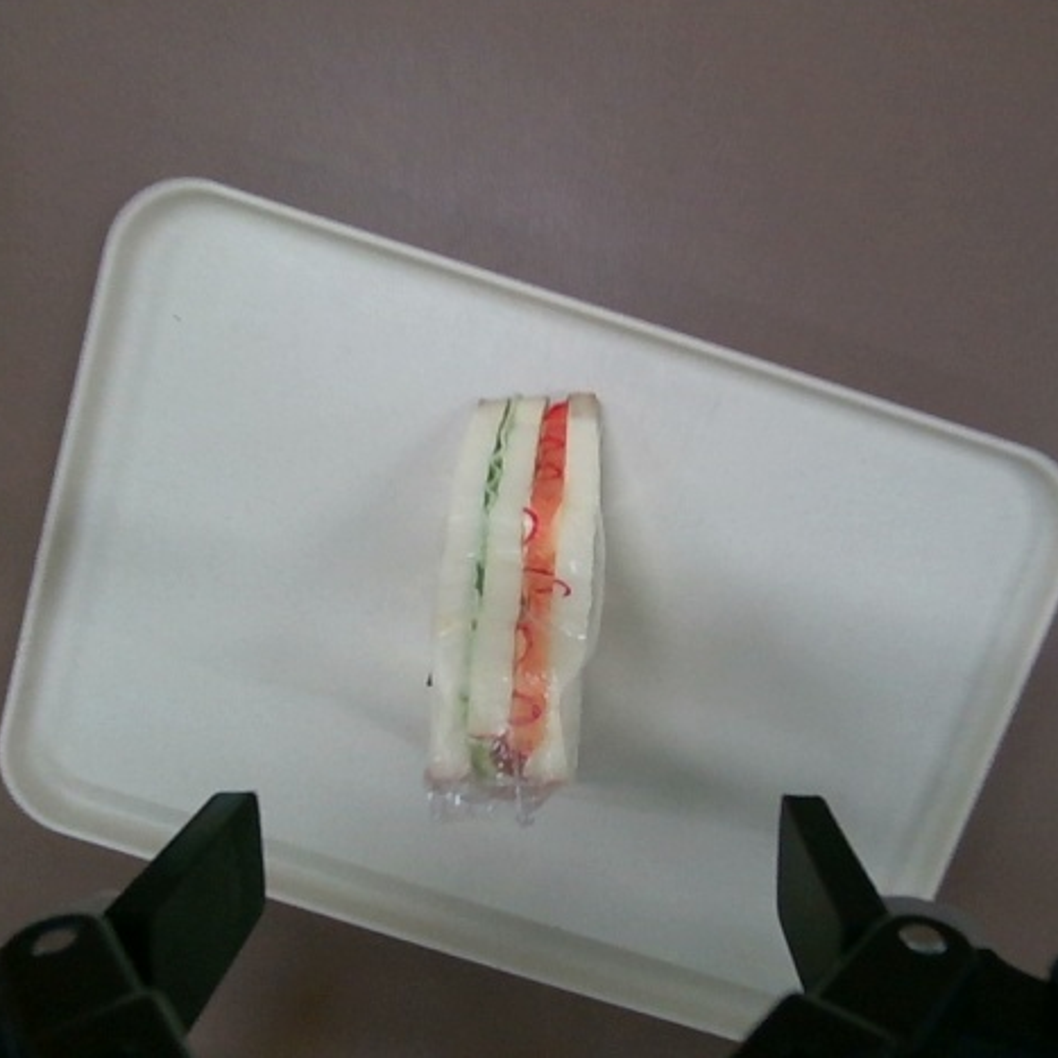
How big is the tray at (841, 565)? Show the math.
Real size ≈ 38.8 cm
Opposite edges: (55, 481), (980, 781)
Size in the image = √((980 - 55)² + (781 - 481)²) = 972 px
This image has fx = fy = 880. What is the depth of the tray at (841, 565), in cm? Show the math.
Depth = focal length · real size / size in the image = 880 · 38.8 / 972 = 35.1 cm
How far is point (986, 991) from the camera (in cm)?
10.0
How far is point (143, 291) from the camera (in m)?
0.333
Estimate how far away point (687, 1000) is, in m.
0.372
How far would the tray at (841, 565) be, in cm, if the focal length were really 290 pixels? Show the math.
Depth = focal length · real size / size in the image = 290 · 38.8 / 972 = 11.6 cm
